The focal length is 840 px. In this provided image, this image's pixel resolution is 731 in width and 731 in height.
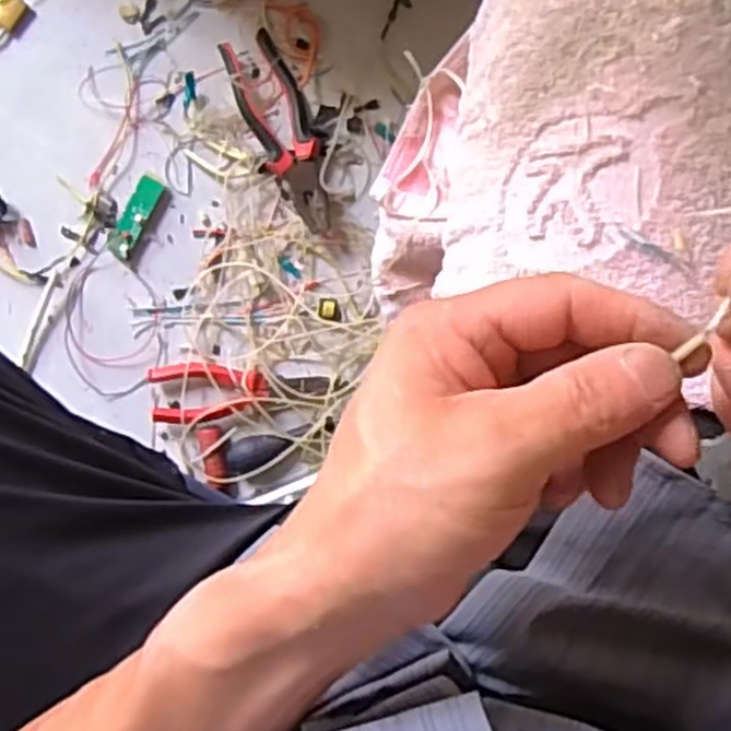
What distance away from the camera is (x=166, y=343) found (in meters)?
0.778

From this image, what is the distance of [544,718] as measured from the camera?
32.2 centimetres

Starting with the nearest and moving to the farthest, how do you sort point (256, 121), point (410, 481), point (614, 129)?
point (410, 481), point (614, 129), point (256, 121)

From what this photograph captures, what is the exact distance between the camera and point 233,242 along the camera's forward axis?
2.492 feet

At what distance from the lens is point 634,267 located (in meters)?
0.352

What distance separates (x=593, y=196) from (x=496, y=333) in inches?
4.86

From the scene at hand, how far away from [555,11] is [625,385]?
0.185 metres

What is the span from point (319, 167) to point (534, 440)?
54.9cm

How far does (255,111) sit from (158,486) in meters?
0.401

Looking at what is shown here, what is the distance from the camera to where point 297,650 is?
0.270 meters

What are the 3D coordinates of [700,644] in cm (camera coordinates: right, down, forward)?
(12.5, 10.3, 35.7)

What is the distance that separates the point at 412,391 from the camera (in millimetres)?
250

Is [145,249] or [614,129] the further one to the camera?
[145,249]

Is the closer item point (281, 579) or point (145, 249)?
point (281, 579)

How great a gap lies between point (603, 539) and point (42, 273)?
589 millimetres

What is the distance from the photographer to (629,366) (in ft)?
0.844

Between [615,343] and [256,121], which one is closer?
[615,343]

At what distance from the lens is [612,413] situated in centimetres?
25.3

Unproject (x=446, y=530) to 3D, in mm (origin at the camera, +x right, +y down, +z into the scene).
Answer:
(20, 43, 240)

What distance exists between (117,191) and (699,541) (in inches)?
23.35

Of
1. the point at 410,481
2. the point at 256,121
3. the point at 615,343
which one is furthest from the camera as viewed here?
the point at 256,121

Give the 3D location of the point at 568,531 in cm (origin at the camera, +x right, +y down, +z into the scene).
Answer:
(8.2, 6.6, 37.6)

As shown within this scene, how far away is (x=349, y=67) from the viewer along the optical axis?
2.484 ft
